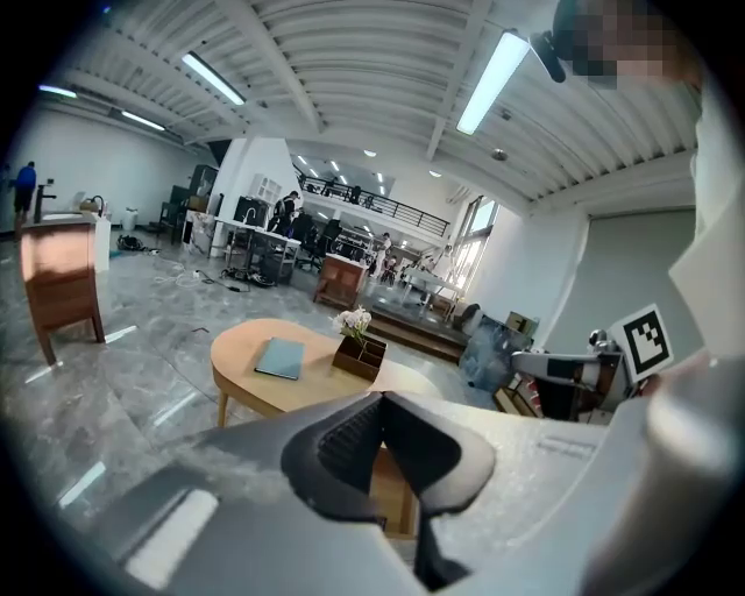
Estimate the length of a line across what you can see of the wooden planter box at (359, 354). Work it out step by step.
Real size ~ 19.2 cm
Edge pixels: (338, 348), (381, 362)
Size in pixels = sqrt((381 - 338)**2 + (362 - 348)**2) = 45 px
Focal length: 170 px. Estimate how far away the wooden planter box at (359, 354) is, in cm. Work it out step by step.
Distance from the camera = focal length * real size / size in pixels = 170 * 19.2 / 45 = 72.5 cm
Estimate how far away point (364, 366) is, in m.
0.672
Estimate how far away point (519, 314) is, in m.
1.935
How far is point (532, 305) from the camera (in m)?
1.823
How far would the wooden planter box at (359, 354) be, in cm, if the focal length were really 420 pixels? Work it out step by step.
Distance from the camera = focal length * real size / size in pixels = 420 * 19.2 / 45 = 179.2 cm
